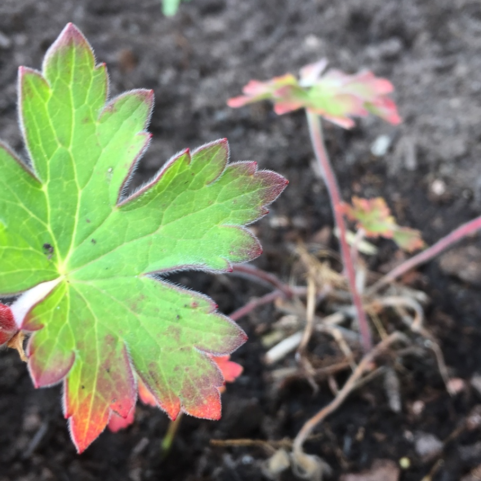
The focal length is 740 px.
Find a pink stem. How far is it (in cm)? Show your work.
Pixel: (338, 223)
Endpoints: (308, 109), (370, 350)
Apparent span = √((370 − 308)² + (350 − 109)²) = 249 px
Real span ≈ 7.0 cm
Depth = focal length × real span / apparent span = 740 × 7.0 / 249 = 20.8 cm
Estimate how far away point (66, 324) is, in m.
0.153
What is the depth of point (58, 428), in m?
0.200
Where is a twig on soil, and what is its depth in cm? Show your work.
Pixel: (344, 390)
Endpoints: (292, 454), (396, 332)
Apparent span = √((396 − 292)² + (454 − 332)²) = 160 px
Real span ≈ 4.5 cm
Depth = focal length × real span / apparent span = 740 × 4.5 / 160 = 20.8 cm
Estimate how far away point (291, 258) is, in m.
0.241
